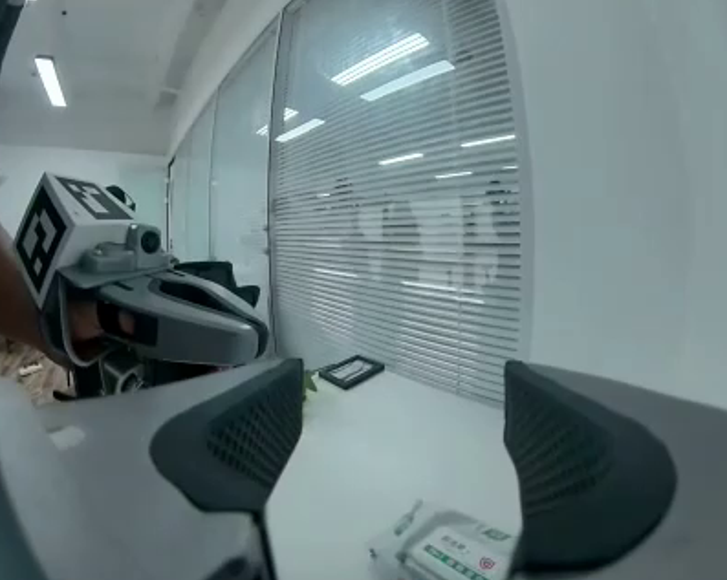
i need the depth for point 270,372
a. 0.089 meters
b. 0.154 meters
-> a
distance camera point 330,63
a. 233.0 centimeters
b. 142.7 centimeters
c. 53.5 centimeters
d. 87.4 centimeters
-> d
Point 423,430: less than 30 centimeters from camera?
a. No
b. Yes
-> a
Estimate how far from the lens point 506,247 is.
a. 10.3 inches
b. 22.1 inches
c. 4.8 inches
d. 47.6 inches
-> b
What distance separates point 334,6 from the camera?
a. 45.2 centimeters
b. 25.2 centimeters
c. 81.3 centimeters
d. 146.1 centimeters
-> c
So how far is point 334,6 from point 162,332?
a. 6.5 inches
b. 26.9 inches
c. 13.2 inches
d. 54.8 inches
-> d
